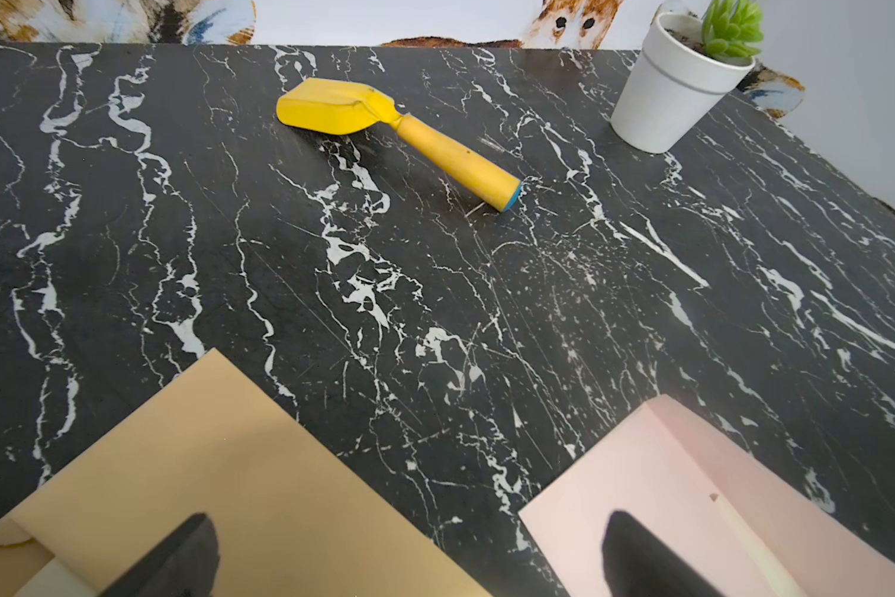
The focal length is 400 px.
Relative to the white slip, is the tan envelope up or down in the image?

up

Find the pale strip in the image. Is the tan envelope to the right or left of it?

left

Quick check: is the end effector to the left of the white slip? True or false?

false

